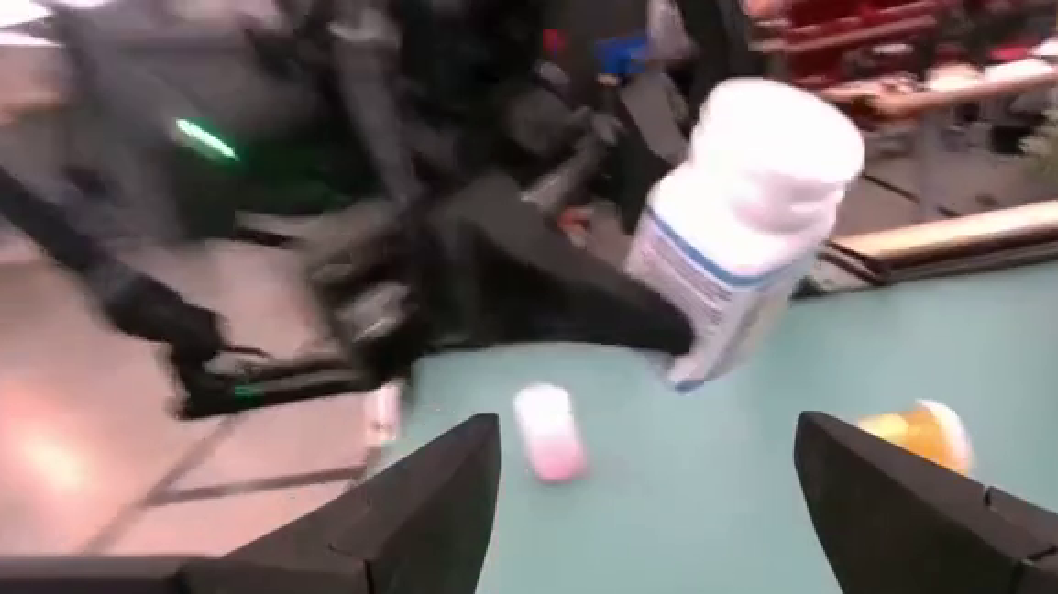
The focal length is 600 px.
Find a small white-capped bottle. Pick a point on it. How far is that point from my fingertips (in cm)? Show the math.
Where the fingertips would meet: pixel (647, 433), depth ~ 10.9 cm
Small white-capped bottle: pixel (736, 228), depth ~ 15.6 cm
Forward = object depth - fingertip depth = 15.6 - 10.9 = 4.7 cm
Right of the fingertips ~ 2.8 cm
Down from the fingertips ~ -4.6 cm
Straight-line distance = sqrt(forward**2 + right**2 + down**2) = sqrt(4.7**2 + 2.8**2 + (-4.6)**2) = 7.1 cm
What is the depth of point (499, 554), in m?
0.354
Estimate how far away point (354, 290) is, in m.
0.168
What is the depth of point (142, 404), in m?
2.823
